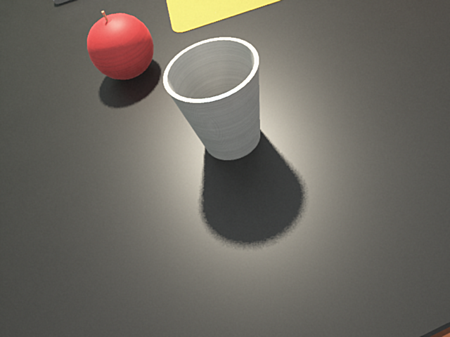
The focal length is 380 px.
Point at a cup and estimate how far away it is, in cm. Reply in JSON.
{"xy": [215, 76], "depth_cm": 32.0}
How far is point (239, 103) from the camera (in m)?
0.27
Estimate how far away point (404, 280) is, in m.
0.23
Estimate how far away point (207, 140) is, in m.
0.30
